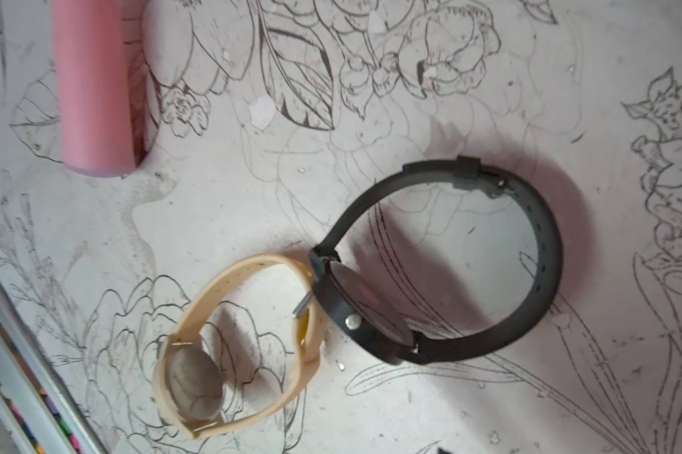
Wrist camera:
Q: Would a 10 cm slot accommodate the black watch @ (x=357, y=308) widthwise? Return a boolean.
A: true
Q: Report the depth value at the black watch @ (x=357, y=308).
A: 108 mm
